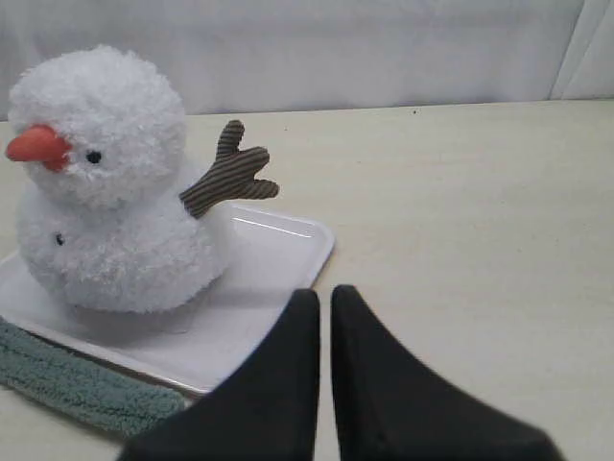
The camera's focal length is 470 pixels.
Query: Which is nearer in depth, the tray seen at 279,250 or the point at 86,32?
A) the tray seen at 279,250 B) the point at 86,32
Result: A)
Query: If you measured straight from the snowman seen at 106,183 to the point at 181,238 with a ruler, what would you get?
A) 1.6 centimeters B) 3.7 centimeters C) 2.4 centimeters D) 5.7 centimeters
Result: D)
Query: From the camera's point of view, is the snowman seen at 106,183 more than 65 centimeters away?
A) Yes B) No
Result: B)
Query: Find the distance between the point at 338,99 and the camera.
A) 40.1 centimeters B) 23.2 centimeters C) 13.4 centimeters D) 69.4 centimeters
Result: D)
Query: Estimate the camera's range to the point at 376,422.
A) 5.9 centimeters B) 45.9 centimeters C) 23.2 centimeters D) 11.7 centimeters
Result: A)
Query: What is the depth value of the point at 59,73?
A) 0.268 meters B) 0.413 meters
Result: A)
